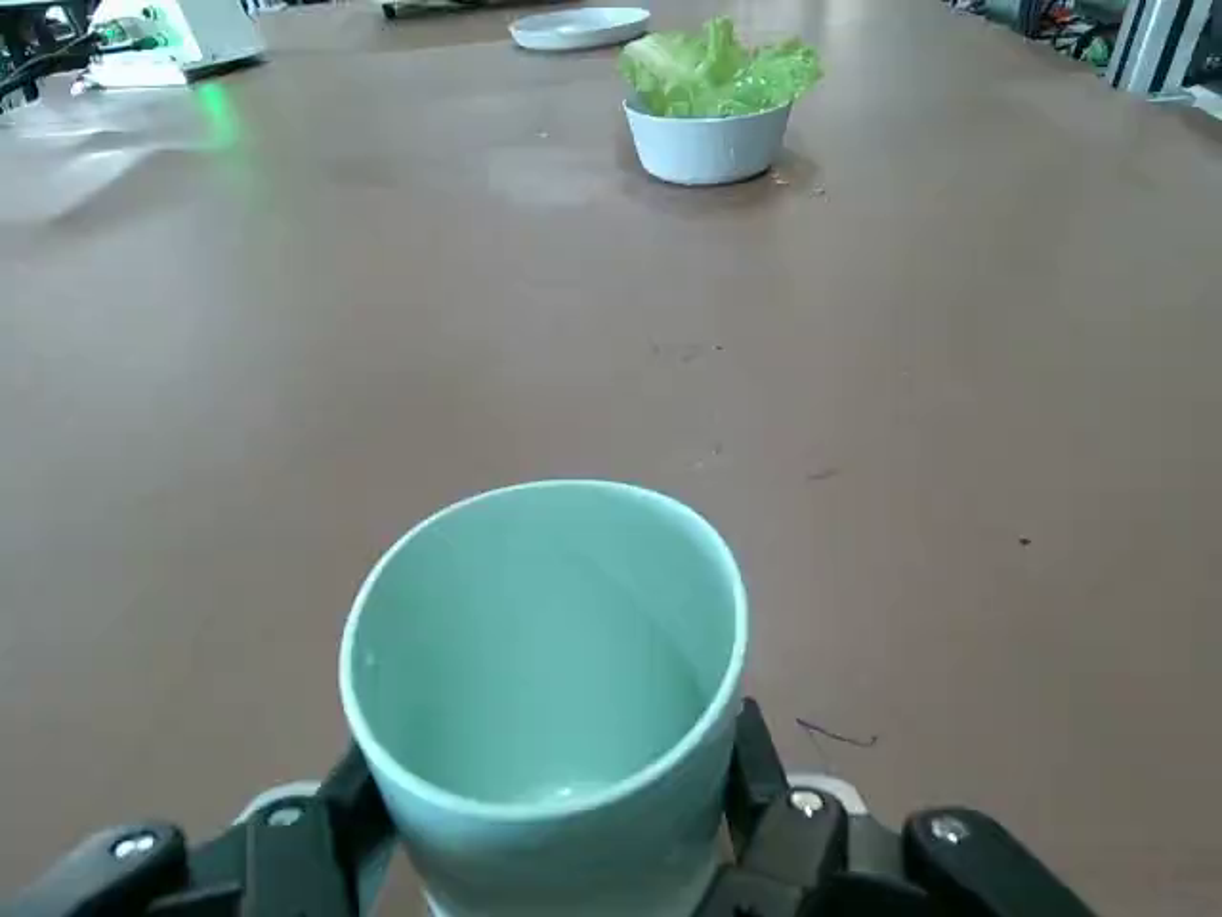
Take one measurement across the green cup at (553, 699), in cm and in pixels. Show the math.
Real span ≈ 5.7 cm
Edge pixels: (342, 699), (737, 699)
Span in pixels = 737 - 342 = 395 px
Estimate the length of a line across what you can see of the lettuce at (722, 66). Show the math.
Real span ≈ 14.8 cm
Edge pixels: (621, 66), (818, 66)
Span in pixels = 818 - 621 = 197 px
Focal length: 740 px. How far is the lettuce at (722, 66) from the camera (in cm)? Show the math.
Distance = focal length · real span / span in pixels = 740 · 14.8 / 197 = 55.6 cm
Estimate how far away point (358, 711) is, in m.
0.107
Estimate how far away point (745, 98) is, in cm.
50.9
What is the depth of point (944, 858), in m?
0.091
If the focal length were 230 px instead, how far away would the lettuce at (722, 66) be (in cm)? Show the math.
Distance = focal length · real span / span in pixels = 230 · 14.8 / 197 = 17.3 cm
